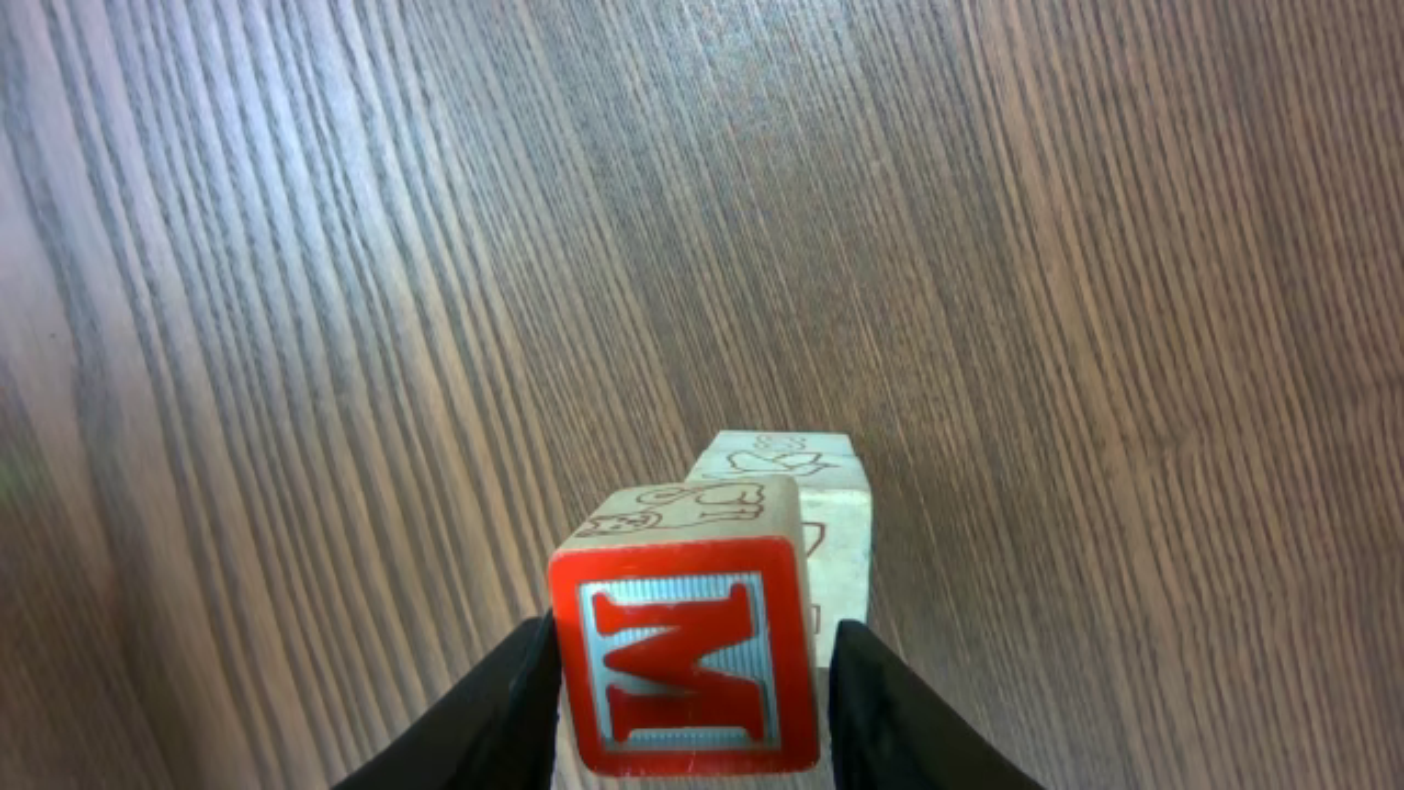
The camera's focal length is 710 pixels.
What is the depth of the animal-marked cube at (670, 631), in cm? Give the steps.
Actual size ≈ 3.0 cm
Opposite edges: (560, 640), (805, 621)
Apparent size = √((805 - 560)² + (640 - 621)²) = 246 px
Depth = focal length · actual size / apparent size = 710 · 3.0 / 246 = 8.7 cm
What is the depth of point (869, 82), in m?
0.16
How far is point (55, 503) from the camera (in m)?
0.21
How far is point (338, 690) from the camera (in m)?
0.20
